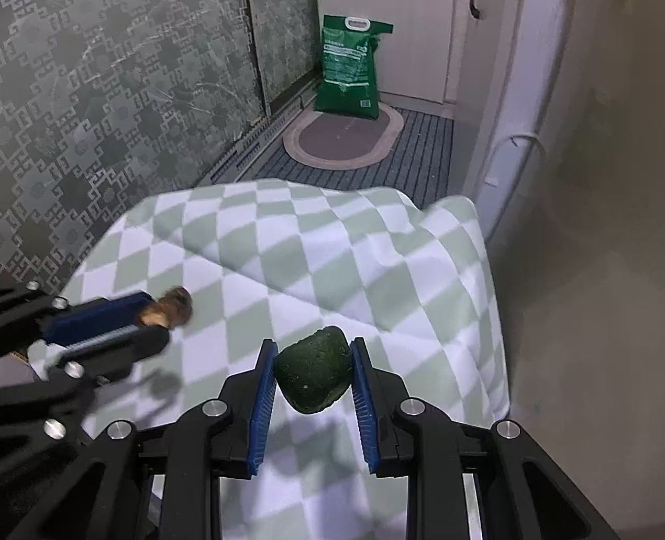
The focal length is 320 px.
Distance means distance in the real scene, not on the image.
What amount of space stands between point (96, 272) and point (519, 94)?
1.653 ft

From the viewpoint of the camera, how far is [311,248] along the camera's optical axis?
205 millimetres

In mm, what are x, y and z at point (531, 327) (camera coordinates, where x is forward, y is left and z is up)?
(265, -194, -56)

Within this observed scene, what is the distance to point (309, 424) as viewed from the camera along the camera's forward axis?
152 mm

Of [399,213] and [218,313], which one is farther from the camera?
[399,213]

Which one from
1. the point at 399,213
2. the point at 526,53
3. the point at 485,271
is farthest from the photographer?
the point at 526,53

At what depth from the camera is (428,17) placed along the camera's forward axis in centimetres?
88.2

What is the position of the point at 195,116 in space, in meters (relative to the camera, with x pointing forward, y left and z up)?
(0.667, 0.329, 0.375)

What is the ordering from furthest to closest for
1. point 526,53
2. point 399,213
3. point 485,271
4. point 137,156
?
point 137,156
point 526,53
point 399,213
point 485,271

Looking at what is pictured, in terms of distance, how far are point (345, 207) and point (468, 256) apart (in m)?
0.101

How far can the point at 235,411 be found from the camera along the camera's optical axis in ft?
0.263

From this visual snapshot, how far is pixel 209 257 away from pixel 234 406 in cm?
15.3

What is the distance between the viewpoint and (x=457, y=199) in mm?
246

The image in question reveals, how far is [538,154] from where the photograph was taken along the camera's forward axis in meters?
0.320

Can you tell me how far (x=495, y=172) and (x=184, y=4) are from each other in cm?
71.5

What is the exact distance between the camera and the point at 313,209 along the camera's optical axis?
0.251 metres

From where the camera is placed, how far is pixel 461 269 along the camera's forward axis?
0.624 ft

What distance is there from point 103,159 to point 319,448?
1.976 ft

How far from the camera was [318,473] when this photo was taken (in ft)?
0.436

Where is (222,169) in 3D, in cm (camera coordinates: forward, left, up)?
(83.7, 30.7, 28.4)

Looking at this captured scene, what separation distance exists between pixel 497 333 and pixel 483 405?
63mm

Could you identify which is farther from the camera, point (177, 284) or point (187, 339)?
point (177, 284)

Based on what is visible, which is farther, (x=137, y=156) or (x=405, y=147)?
(x=405, y=147)
